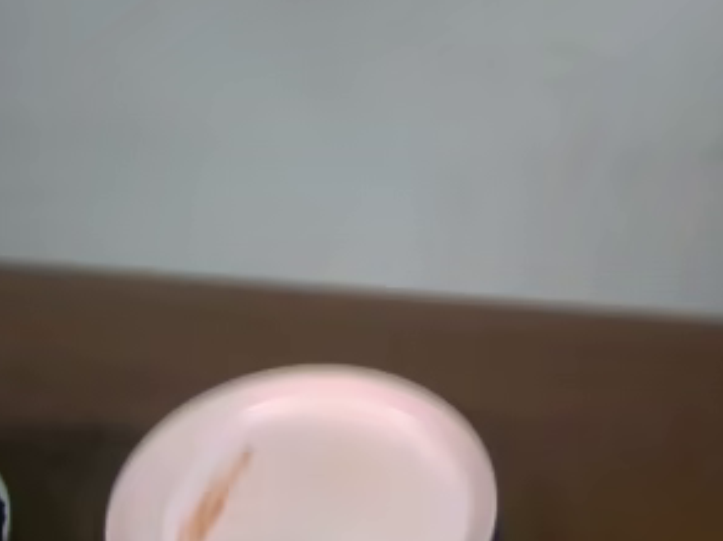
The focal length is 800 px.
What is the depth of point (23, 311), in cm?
65.4
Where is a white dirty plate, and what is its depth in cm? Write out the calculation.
Pixel: (301, 507)
Edges: (106, 516), (495, 516)
Size in pixels = 495 - 106 = 389 px
Actual size ≈ 18.9 cm
Distance from the camera = focal length · actual size / size in pixels = 800 · 18.9 / 389 = 38.9 cm
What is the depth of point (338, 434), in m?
0.463
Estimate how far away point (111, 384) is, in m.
0.546
